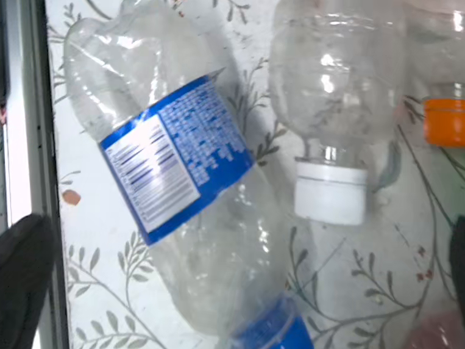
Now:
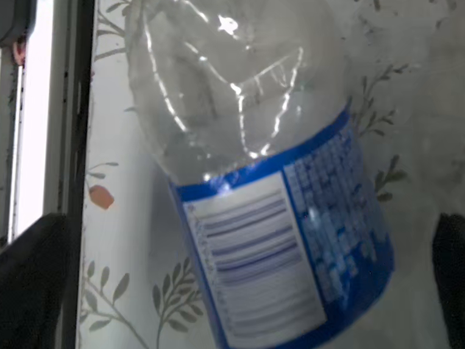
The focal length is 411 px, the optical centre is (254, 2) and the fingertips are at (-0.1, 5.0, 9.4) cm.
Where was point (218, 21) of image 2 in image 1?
[115, 40]
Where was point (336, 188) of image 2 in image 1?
[195, 119]
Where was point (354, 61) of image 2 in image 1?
[236, 61]
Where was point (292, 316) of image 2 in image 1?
[177, 198]
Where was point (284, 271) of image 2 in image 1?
[168, 171]
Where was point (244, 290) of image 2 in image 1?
[146, 190]
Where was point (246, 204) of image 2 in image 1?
[139, 137]
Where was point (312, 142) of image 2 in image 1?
[176, 93]
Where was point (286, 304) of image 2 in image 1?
[172, 191]
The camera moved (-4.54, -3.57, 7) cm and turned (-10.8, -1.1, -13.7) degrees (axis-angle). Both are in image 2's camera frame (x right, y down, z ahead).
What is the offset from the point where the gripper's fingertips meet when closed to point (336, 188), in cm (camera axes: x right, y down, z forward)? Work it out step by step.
In image 1: (195, 119)
Lens distortion: small
Without the rotation = (195, 119) rotated by (10.8, 1.1, 13.7) degrees = (189, 24)
Disparity in y = 24 - 188 = -164 px
Pixels from centre = 24 - 2 = 22 px
Depth = (focal length · move down - pixels from centre · move ahead) / disparity = (411 · (-3.57) - 22 · 7) / (-164) = (-1467.27 - 154) / (-164) = -1621.27 / (-164) = 9.9 cm
Right of the camera ≈ 2.0 cm
Down from the camera ≈ 4.2 cm
Offset = (right, down, depth) - fingertips = (2.0, 4.2, 9.9) - (-0.1, 5.0, 9.4) = (2.1, -0.8, 0.5) cm
Between the fingers? maybe
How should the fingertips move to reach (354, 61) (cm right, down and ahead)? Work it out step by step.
In image 1: (236, 61)
Lens distortion: small
Without the rotation = (236, 61) rotated by (10.8, 1.1, 13.7) degrees = (240, -21)
Disparity in x = 240 - 354 = -114 px
Pixels from centre = 240 - 254 = -14 px
Depth = (focal length · move right - pixels from centre · move ahead) / disparity = (411 · (-4.54) - (-14) · 7) / (-114) = (-1865.94 - (-98)) / (-114) = -1767.94 / (-114) = 15.5 cm
Right of the camera = (x - centre x) · depth / focal length = (354 - 254) · 15.5 / 411 = 3.8 cm
Down from the camera = (y - centre y) · depth / focal length = (61 - 2) · 15.5 / 411 = 2.2 cm
Offset = (right, down, depth) - fingertips = (3.8, 2.2, 15.5) - (-0.1, 5.0, 9.4) = (3.9, -2.8, 6.1) cm
Between the fingers? no
